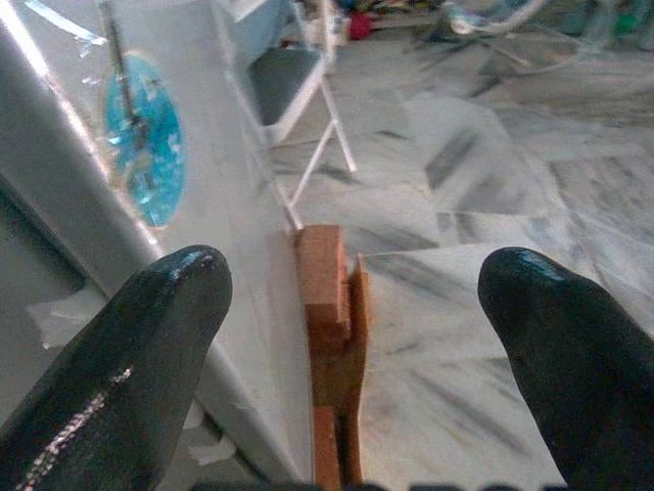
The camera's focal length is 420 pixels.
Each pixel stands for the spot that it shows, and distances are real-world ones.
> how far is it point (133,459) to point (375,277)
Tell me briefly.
Looks like 38.6 inches.
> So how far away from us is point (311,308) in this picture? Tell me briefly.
30.7 inches from the camera.
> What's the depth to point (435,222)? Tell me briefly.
Around 44.9 inches.
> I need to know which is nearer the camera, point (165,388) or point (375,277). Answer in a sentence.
The nearer one is point (165,388).
